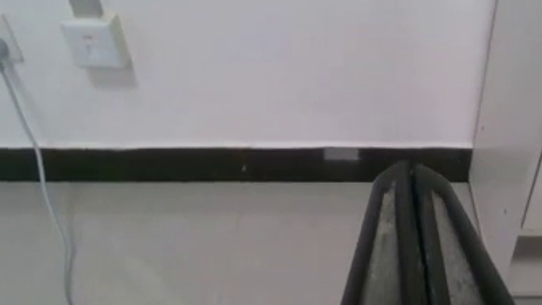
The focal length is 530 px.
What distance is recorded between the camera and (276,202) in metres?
0.846

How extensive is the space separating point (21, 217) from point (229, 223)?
325 mm

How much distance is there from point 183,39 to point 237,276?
335 mm

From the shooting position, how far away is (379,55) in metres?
0.739

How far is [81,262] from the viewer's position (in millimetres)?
806

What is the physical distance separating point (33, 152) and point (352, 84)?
517 millimetres

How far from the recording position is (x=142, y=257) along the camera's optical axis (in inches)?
31.36

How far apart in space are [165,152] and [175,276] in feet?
0.682

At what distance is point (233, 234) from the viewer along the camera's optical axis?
2.652 ft

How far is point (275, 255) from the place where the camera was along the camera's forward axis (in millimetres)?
768

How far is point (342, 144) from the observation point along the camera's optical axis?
833 mm

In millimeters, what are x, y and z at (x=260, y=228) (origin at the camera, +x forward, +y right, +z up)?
(810, -15, -116)

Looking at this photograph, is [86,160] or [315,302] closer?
[315,302]

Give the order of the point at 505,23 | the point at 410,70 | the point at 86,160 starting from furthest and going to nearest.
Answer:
the point at 86,160 → the point at 410,70 → the point at 505,23

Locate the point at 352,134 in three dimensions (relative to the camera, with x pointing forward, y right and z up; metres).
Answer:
(0.822, 0.127, 0.028)

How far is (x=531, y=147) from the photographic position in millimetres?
526

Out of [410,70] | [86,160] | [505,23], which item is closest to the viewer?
[505,23]

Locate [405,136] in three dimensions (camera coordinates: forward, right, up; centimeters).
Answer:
(81.3, 21.0, 2.6)

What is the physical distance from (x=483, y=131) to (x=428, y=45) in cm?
14.9

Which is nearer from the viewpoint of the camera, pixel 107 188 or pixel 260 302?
pixel 260 302

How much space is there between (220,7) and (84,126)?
0.301m

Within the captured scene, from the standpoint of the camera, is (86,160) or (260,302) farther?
(86,160)

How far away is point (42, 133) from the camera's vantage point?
0.890 meters
